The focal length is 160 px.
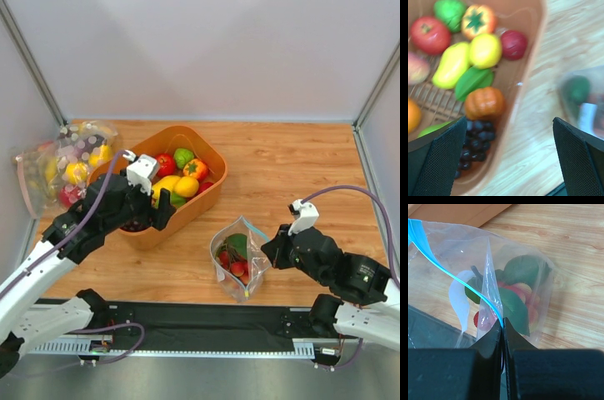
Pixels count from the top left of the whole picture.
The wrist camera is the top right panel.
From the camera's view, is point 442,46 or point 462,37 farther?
point 462,37

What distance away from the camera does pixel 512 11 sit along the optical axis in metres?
0.350

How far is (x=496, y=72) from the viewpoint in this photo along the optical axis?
1.292ft

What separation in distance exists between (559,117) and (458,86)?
25.5 centimetres

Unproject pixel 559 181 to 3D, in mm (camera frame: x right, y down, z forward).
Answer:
(127, 198, 369)

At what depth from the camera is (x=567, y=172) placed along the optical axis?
10.9 cm

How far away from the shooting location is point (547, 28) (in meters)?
0.454

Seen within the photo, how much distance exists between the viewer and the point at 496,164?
0.688ft

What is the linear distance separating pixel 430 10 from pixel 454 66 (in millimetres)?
153

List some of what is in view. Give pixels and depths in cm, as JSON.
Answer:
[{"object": "basket", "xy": [534, 53], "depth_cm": 25.0}]

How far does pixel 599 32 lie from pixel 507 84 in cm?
33.0

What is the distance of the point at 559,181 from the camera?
1.210 ft

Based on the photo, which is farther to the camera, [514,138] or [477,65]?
[514,138]

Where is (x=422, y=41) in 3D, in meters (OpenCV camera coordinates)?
(-0.168, -0.114, 0.323)

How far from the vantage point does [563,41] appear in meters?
0.449

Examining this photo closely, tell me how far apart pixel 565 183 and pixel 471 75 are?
0.275 m

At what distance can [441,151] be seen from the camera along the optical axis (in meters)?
0.096

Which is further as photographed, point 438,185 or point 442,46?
point 442,46
